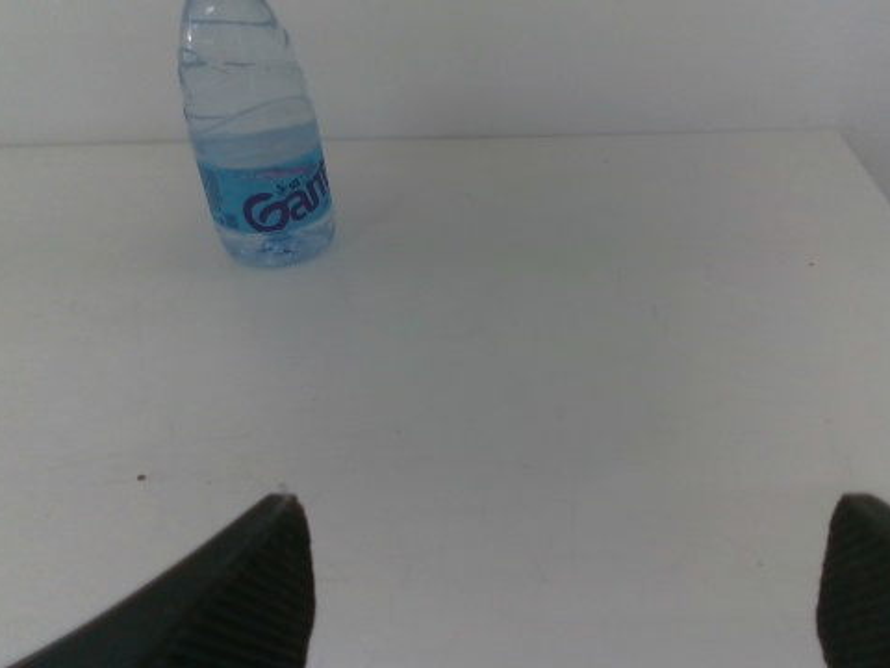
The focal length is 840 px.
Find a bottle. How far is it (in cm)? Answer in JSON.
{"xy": [249, 104], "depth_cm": 42.5}
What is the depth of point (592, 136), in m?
0.613
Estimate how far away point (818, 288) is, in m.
0.442
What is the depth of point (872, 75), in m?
0.590
